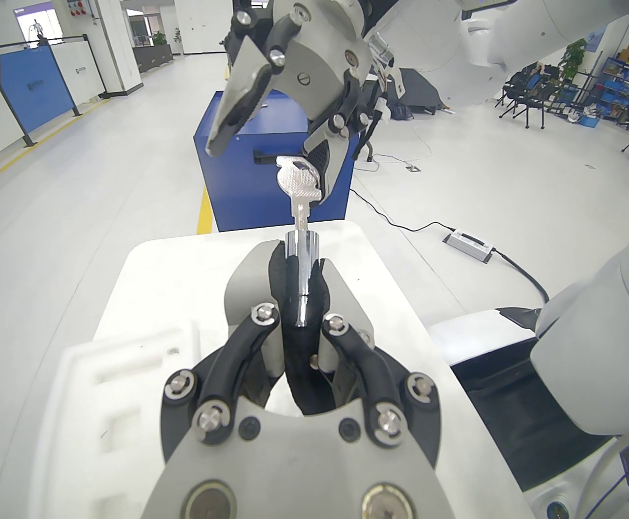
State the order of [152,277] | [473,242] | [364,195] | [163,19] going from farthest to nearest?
[163,19] → [364,195] → [473,242] → [152,277]

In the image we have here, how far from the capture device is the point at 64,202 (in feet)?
5.905

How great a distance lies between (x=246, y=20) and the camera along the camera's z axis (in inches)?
4.45

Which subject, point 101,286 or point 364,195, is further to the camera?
point 364,195

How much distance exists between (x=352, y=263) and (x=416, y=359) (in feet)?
0.800

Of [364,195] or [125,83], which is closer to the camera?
[364,195]

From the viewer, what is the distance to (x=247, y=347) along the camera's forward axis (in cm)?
7.8

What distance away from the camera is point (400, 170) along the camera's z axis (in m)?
2.365

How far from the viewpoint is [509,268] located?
1423 millimetres

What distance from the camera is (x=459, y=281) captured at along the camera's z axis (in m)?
1.345

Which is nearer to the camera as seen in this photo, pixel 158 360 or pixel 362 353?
pixel 362 353

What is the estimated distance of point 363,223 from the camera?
5.662 ft

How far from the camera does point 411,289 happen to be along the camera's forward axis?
1.297m

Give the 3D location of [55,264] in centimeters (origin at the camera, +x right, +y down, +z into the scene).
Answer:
(-148.6, 0.2, 132.8)

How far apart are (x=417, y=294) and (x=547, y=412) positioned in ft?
2.490

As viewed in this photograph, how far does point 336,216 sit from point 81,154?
328.5cm

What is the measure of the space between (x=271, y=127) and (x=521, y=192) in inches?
105.04

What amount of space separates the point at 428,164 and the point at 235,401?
3.007 metres

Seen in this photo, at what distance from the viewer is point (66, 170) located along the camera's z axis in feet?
7.257

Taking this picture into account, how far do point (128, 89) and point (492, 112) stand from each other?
23.250 feet

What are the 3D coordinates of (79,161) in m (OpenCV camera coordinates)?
(-2.351, -1.082, 2.339)

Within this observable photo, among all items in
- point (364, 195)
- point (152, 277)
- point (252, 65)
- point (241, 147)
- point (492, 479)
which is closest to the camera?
point (252, 65)

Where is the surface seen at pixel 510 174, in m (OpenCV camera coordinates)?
(2.237, -0.954, 2.373)
